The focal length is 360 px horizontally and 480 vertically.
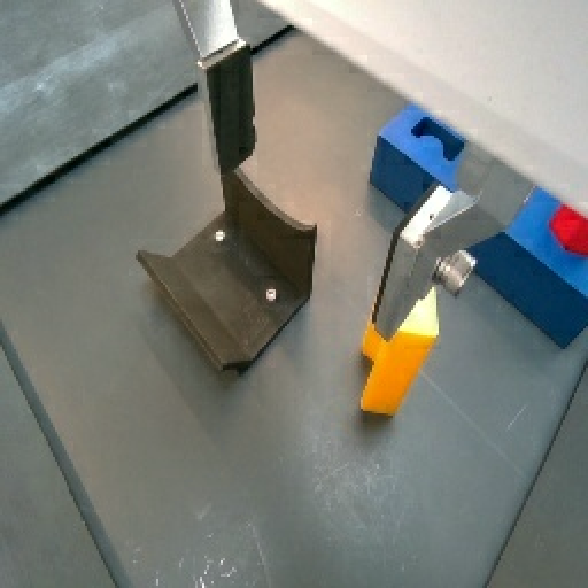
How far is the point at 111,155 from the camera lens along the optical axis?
0.429 meters

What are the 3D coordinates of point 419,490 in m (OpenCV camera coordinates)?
(0.100, 0.111, 0.269)

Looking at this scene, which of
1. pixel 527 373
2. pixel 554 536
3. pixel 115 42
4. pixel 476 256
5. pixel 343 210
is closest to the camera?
pixel 554 536

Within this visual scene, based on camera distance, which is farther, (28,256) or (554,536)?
(28,256)

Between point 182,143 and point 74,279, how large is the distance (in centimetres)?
17.5

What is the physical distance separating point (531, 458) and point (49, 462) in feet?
1.208

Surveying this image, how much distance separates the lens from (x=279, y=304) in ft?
1.088

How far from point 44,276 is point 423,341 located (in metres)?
0.349

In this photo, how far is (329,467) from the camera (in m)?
0.276

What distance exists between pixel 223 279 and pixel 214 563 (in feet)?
0.589

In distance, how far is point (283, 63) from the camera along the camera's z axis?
0.520 meters

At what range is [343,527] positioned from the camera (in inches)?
10.14

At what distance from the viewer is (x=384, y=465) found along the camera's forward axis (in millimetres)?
277

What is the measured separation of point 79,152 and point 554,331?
20.26 inches

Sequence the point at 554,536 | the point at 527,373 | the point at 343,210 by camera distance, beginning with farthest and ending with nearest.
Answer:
the point at 343,210 → the point at 527,373 → the point at 554,536

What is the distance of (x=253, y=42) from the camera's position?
20.57 inches

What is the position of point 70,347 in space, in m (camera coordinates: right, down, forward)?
(-0.194, 0.036, 0.317)

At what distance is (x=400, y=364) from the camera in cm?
23.8

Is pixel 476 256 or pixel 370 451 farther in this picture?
pixel 476 256

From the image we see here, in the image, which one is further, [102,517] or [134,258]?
[134,258]

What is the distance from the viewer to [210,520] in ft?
0.847

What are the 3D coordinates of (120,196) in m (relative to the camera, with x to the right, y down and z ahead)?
(-0.186, -0.082, 0.399)

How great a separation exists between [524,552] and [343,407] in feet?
0.459
